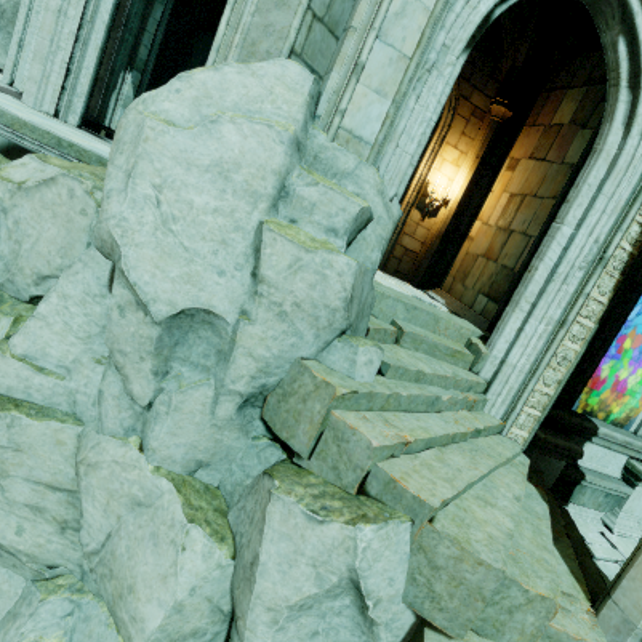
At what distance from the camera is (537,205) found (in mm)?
9925

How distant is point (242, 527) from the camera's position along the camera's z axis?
17.6 feet

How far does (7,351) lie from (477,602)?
19.2 ft

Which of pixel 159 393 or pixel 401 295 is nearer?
pixel 159 393

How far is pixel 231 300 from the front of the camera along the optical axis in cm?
525

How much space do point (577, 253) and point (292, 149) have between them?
4.37 m

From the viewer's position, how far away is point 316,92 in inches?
230

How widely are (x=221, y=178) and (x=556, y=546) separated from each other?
19.2 feet

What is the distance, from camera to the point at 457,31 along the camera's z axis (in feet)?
19.4

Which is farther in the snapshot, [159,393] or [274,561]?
[159,393]

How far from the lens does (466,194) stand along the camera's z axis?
12.0 meters

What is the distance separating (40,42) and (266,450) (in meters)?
10.4

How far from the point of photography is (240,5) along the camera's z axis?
22.0ft

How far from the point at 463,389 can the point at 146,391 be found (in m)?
4.30

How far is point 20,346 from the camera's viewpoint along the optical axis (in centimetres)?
639

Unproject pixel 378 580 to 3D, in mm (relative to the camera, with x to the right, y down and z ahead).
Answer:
(527, 2337, 4390)

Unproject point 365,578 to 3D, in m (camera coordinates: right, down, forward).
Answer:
(0.41, 2.28, 4.33)

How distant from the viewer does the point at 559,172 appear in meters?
9.65

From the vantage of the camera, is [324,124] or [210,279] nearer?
[210,279]

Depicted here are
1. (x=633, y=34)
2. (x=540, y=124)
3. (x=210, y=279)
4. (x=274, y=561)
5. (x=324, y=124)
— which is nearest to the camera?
(x=274, y=561)

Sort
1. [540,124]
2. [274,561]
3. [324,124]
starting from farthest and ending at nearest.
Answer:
[540,124] > [324,124] > [274,561]

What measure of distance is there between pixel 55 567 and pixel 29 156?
5552mm

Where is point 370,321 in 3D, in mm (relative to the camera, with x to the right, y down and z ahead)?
(707, 21, 6965)
